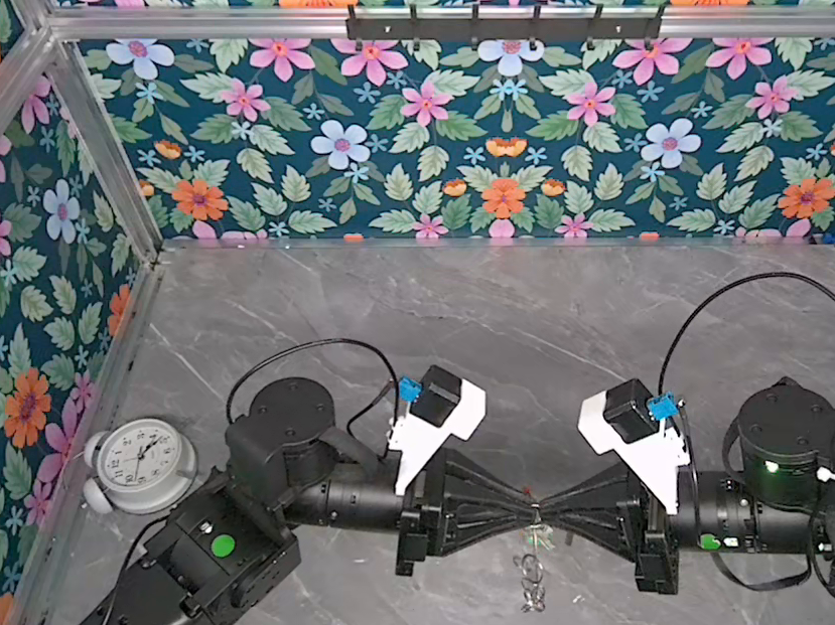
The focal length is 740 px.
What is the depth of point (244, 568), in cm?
49.6
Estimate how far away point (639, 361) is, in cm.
108.7
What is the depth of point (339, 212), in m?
1.218
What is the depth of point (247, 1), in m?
0.942
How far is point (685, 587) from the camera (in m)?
0.876
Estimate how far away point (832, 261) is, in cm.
122.0
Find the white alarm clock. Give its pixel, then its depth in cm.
(138, 465), 92.8 cm
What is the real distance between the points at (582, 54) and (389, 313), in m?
0.470
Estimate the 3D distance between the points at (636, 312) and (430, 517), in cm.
70.4
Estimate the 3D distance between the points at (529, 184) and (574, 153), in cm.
9.1
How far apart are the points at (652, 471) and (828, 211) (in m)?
0.912
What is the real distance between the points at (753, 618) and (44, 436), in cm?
93.0
